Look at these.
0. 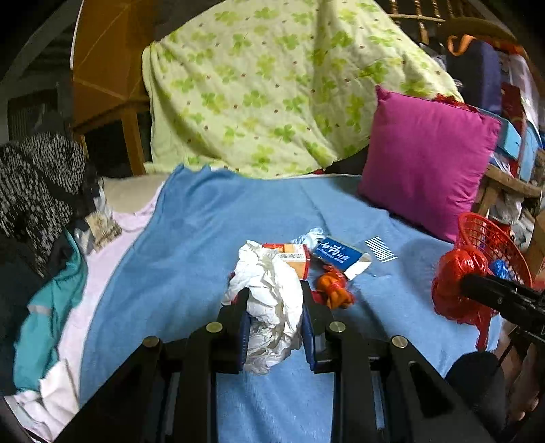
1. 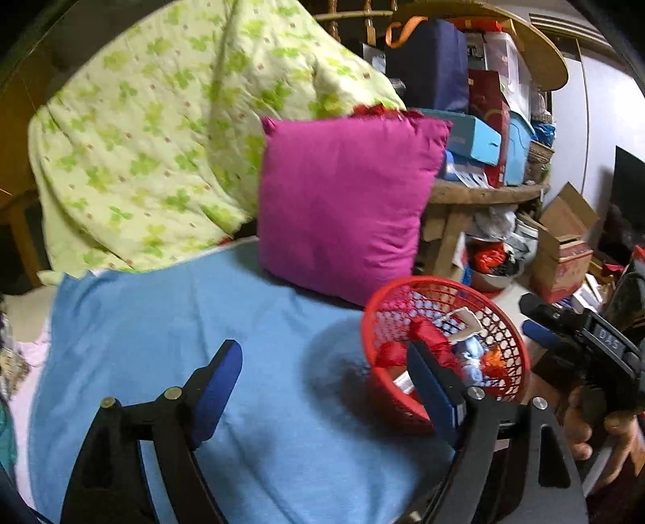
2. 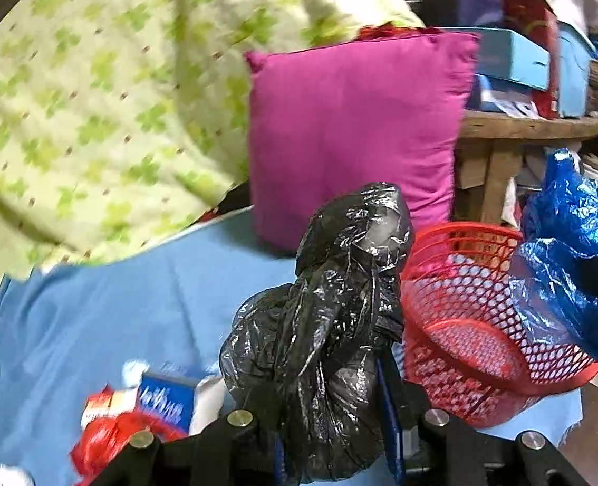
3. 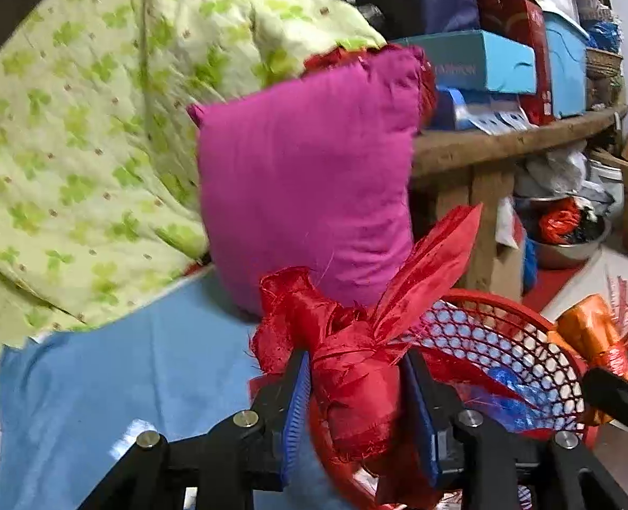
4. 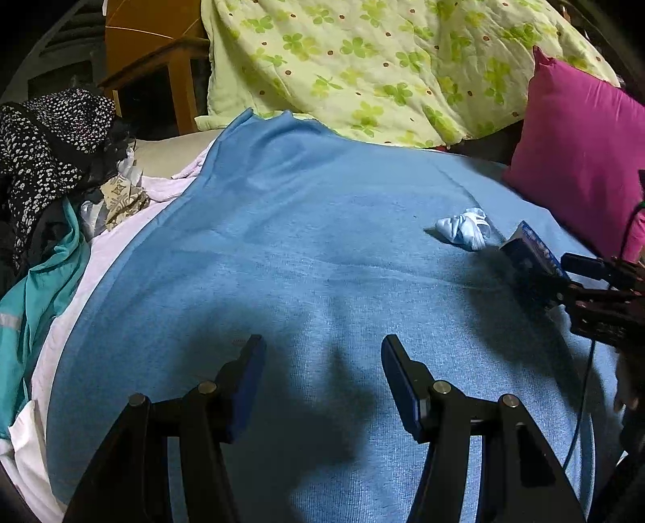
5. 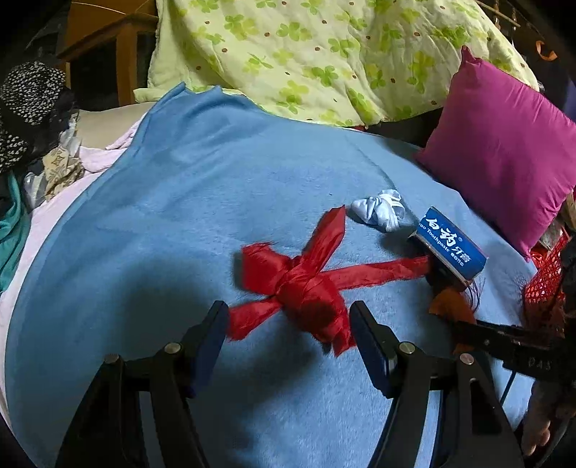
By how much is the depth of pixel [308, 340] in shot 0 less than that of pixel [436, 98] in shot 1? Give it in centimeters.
42.8 centimeters
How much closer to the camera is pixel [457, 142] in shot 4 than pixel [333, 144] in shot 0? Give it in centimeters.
24.9 centimeters
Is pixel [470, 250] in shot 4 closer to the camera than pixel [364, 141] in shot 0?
yes
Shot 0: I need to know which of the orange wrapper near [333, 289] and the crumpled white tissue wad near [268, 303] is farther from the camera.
the orange wrapper
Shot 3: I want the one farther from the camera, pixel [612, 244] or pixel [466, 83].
pixel [612, 244]
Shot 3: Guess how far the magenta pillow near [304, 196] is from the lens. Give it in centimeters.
around 36.4 centimeters
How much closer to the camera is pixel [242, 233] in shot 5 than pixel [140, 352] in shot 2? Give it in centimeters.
20.4 centimeters
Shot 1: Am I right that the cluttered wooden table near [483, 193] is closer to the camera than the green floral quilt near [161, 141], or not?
yes
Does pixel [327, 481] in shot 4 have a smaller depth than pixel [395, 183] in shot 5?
yes
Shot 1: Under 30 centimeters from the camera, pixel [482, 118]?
no
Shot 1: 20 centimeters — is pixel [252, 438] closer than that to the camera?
no
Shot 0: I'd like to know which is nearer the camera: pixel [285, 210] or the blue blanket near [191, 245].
the blue blanket near [191, 245]
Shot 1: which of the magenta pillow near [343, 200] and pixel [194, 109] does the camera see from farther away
pixel [194, 109]
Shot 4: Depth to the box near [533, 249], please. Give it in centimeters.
around 16.0 centimeters
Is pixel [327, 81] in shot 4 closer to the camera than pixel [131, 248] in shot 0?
no
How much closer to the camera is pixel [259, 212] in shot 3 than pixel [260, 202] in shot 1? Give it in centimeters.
10.3 centimeters
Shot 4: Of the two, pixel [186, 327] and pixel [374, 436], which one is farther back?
pixel [186, 327]
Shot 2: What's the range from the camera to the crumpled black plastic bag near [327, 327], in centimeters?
around 9.6 centimeters
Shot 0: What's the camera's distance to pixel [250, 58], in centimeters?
around 75.7 centimeters
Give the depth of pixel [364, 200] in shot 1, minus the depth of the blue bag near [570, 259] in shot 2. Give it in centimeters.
27.7 centimeters
